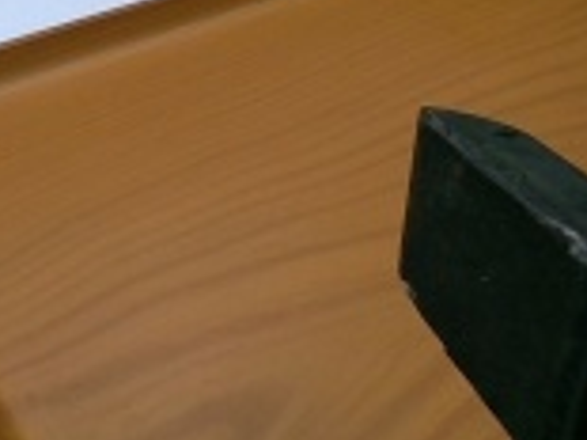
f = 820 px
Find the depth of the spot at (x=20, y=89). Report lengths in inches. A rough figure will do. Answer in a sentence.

The z-distance from the camera to the spot at (x=20, y=89) is 10 in.

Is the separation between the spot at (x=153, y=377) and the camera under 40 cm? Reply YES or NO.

YES

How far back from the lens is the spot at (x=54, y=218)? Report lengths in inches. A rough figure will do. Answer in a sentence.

Along the camera's viewing axis, the spot at (x=54, y=218) is 8 in out.

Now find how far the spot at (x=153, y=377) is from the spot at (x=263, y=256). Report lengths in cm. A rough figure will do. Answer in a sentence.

The estimated distance from the spot at (x=153, y=377) to the spot at (x=263, y=256) is 5 cm.

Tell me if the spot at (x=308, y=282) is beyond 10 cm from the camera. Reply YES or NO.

YES

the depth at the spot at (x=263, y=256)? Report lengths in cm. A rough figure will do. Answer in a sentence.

The distance from the camera to the spot at (x=263, y=256) is 21 cm.

